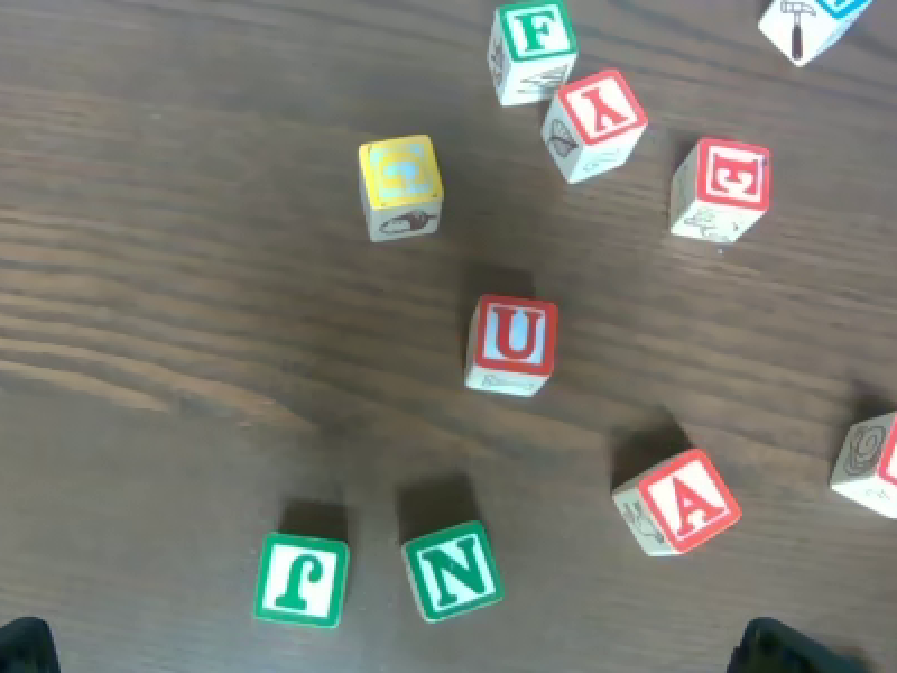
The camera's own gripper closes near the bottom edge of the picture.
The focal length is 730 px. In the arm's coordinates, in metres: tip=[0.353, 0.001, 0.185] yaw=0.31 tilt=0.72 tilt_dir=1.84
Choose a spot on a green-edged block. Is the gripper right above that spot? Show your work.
Green-edged block: at (456, 582)
Where the gripper would land: (363, 623)
Offset right in the picture ≈ 0.032 m
Offset up in the picture ≈ 0.015 m
Picture right, in the arm's axes = (cos(yaw), sin(yaw)) = (cos(0.31), sin(0.31)) = (0.952, 0.305)
Picture up, in the arm's axes = (-sin(yaw), cos(yaw)) = (-0.305, 0.952)
Move = offset right × picture right + offset up × picture up = 0.032 × (0.952, 0.305) + 0.015 × (-0.305, 0.952) = (0.026, 0.024) m
New position = tip + move = (0.353, 0.001) + (0.026, 0.024) = (0.379, 0.025) m
Distance to move = √(0.026² + 0.024²) = 0.035 m
Lined up (within 0.02 m)? 0.035 ≥ 0.02, so no
